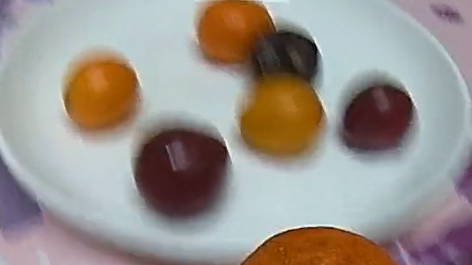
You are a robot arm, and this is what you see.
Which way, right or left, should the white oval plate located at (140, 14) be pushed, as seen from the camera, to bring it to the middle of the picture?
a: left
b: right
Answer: b: right
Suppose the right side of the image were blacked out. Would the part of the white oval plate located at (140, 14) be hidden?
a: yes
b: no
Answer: b: no
